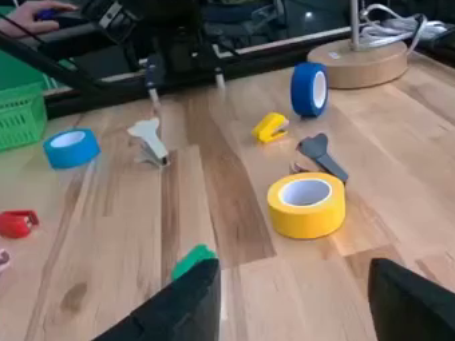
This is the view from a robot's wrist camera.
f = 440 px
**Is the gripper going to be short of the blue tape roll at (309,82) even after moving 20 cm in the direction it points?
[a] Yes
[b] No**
[a] Yes

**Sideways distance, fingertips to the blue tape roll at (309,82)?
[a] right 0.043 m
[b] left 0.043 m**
[a] right 0.043 m

